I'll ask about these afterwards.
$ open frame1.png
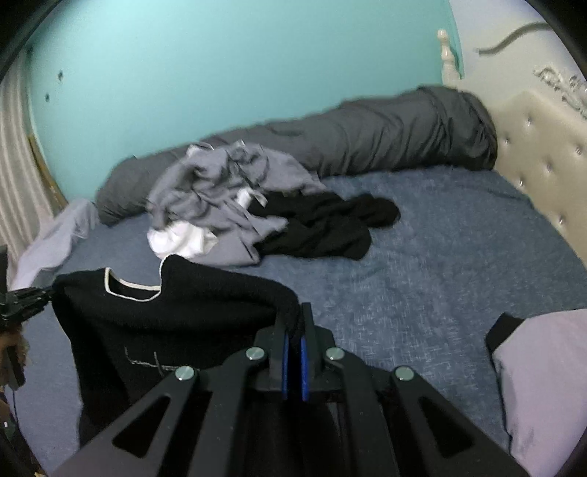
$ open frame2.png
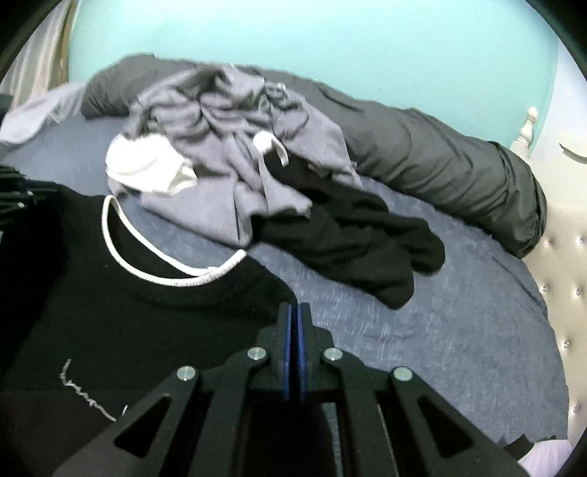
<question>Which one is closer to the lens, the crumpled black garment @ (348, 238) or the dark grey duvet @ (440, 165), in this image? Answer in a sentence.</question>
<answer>Looking at the crumpled black garment @ (348, 238) and the dark grey duvet @ (440, 165), the camera sits closer to the crumpled black garment.</answer>
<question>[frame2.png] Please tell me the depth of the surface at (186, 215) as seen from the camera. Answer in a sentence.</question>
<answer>Relative to the camera, the surface at (186, 215) sits at a depth of 0.275 m.</answer>
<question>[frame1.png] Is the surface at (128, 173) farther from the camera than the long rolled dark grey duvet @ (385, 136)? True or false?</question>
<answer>True</answer>
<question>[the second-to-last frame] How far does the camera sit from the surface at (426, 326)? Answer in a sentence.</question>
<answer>From where the picture was taken, the surface at (426, 326) is about 0.291 m away.</answer>
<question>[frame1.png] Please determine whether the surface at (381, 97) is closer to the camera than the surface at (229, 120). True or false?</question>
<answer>True</answer>
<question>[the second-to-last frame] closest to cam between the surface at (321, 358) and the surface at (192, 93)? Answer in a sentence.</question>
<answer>Depth-wise, of the surface at (321, 358) and the surface at (192, 93), the nearer is the surface at (321, 358).</answer>
